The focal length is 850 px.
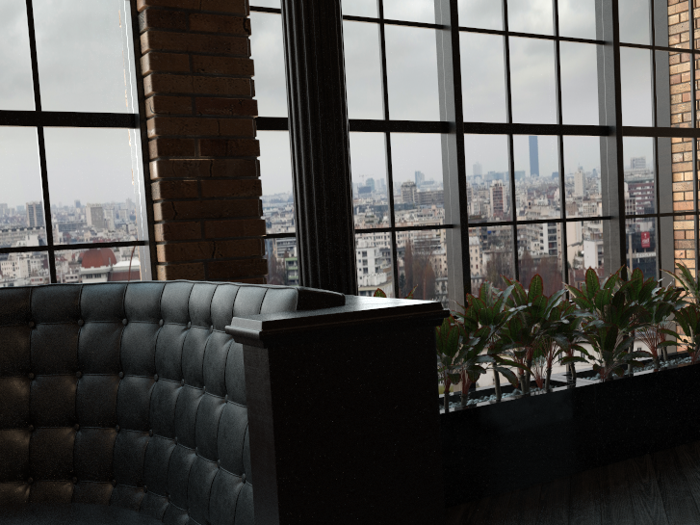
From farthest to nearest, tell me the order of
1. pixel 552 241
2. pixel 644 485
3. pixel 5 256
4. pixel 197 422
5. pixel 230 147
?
pixel 552 241, pixel 644 485, pixel 230 147, pixel 5 256, pixel 197 422

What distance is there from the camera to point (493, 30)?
484 cm

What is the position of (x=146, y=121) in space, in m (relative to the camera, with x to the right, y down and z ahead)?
(-0.88, -0.61, 3.80)

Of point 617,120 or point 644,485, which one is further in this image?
point 617,120

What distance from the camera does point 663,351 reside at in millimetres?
5121

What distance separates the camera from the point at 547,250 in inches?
199

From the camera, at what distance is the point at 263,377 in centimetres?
182

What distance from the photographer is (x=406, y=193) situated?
15.0 ft

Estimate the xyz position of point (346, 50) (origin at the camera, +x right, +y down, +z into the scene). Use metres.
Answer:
(-0.02, -1.07, 4.38)

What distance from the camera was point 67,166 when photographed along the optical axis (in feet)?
12.2

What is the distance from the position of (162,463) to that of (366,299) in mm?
888

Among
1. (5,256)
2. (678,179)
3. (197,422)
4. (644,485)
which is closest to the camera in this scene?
(197,422)

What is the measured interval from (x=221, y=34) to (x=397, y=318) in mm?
2343

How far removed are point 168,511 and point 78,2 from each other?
2298mm

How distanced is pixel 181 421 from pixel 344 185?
931 millimetres

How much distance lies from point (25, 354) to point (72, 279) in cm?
84

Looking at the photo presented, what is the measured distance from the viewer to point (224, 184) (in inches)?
151

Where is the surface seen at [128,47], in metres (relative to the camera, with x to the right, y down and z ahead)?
(-0.97, -0.94, 3.84)

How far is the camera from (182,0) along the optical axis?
375cm

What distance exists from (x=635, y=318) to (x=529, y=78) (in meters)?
1.52

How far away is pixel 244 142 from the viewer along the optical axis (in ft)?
12.8

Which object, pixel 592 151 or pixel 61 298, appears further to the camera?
pixel 592 151

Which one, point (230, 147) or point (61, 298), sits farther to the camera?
point (230, 147)
